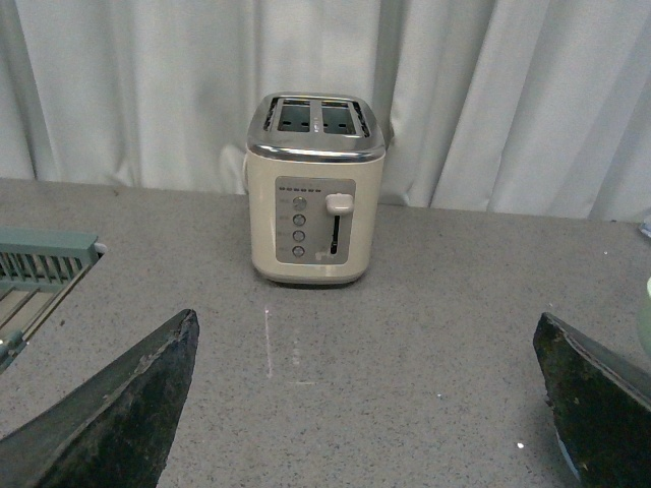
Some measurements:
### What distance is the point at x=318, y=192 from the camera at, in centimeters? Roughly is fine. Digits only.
43

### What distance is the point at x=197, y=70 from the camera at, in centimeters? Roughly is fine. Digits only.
61

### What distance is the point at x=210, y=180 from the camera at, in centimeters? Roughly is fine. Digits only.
72

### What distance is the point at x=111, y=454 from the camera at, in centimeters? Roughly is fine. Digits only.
7

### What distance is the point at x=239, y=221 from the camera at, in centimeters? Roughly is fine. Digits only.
65

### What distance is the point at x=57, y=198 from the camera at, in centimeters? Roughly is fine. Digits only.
69

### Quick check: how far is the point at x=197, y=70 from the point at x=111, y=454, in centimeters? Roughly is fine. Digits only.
65

